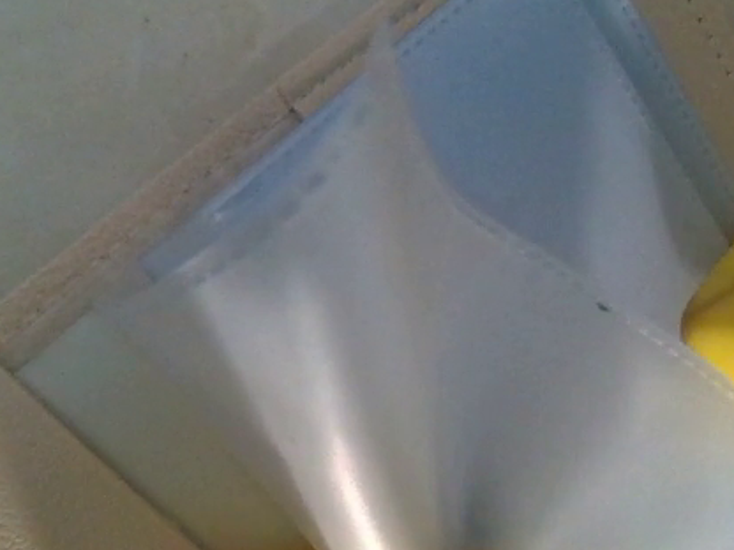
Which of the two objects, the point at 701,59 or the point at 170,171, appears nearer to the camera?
the point at 170,171

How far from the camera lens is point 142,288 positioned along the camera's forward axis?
0.082m

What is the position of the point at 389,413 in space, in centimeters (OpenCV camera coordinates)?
(0.3, 1.7, 8.5)

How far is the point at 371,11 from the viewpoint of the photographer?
0.090m

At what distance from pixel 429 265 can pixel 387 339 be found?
11 millimetres

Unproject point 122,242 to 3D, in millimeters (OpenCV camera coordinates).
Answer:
(-28, -4, 83)

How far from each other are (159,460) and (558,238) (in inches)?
2.31

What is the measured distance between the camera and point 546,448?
0.307 feet

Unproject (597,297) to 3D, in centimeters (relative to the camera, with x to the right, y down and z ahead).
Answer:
(3.2, 0.3, 9.5)

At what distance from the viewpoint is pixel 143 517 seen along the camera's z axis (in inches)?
3.32

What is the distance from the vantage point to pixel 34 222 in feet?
0.263

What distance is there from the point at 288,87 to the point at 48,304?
0.038 meters

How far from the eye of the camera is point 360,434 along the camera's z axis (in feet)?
0.276

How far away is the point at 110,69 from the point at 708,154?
8.6 cm

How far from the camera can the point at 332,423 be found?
0.274 feet

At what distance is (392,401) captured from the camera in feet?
0.280

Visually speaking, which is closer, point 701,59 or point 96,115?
point 96,115

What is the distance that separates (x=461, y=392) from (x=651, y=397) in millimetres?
30

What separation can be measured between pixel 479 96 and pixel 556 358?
36 millimetres

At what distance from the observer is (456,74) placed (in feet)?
0.300
